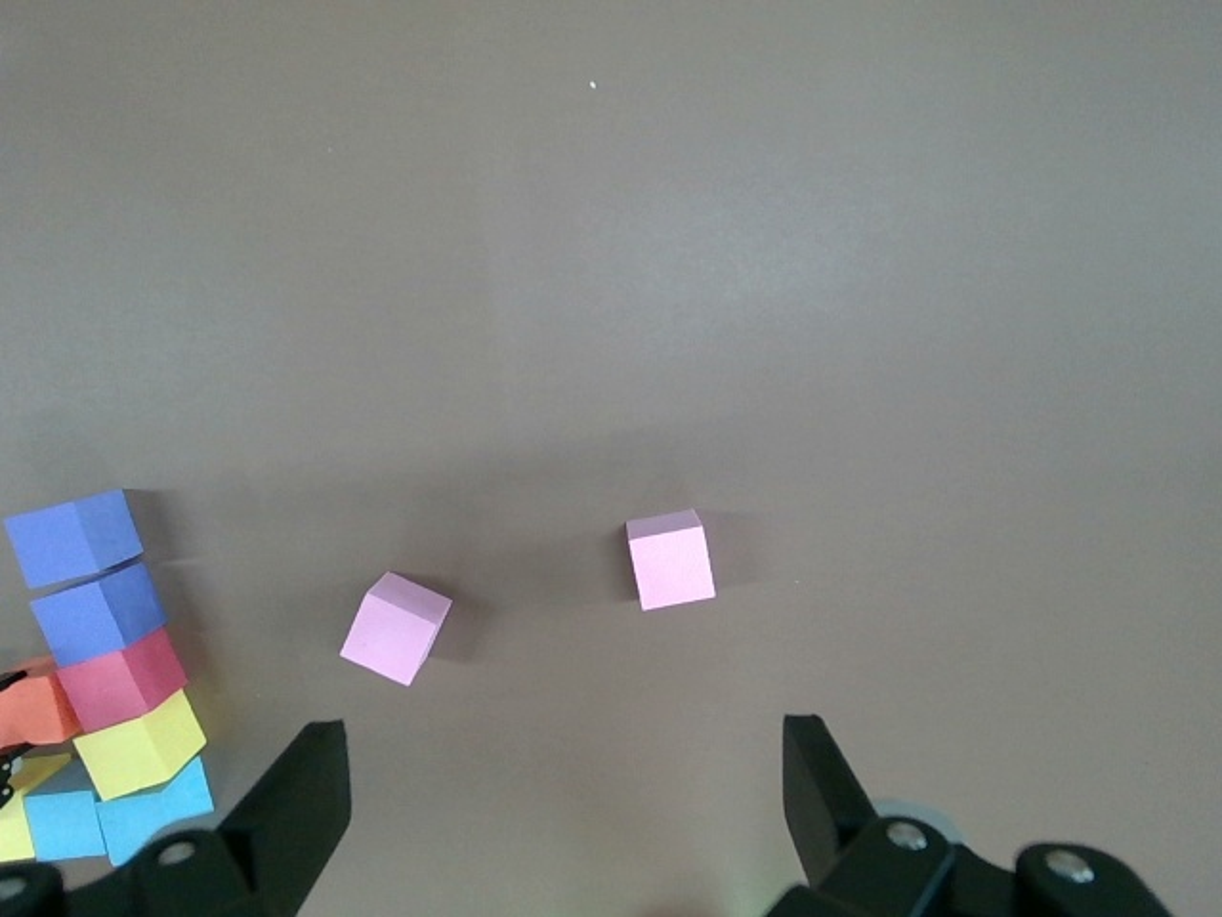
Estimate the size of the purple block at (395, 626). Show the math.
Real size ≈ 7.7 cm
Opposite edges: (375, 672), (414, 585)
Size in pixels = √((414 − 375)² + (672 − 585)²) = 95 px
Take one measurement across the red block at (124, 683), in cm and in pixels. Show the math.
Real size ≈ 5.8 cm
Opposite edges: (112, 652), (138, 716)
Size in pixels = √((138 − 112)² + (716 − 652)²) = 69 px
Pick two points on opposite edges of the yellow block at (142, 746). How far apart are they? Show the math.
Real size ≈ 5.9 cm
Opposite edges: (131, 721), (159, 784)
Size in pixels = √((159 − 131)² + (784 − 721)²) = 69 px
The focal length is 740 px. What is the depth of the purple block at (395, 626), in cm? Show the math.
Depth = focal length × real size / size in pixels = 740 × 7.7 / 95 = 60.0 cm
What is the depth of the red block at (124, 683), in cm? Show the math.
Depth = focal length × real size / size in pixels = 740 × 5.8 / 69 = 62.2 cm
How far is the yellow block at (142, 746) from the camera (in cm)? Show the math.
Depth = focal length × real size / size in pixels = 740 × 5.9 / 69 = 63.3 cm
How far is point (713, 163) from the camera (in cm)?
60.1
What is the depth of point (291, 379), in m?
0.63
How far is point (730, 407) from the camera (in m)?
0.63
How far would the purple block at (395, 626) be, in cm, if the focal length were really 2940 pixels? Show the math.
Depth = focal length × real size / size in pixels = 2940 × 7.7 / 95 = 238.3 cm
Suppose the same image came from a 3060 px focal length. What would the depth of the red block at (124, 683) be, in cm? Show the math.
Depth = focal length × real size / size in pixels = 3060 × 5.8 / 69 = 257.2 cm
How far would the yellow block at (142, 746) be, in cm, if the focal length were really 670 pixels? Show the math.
Depth = focal length × real size / size in pixels = 670 × 5.9 / 69 = 57.3 cm
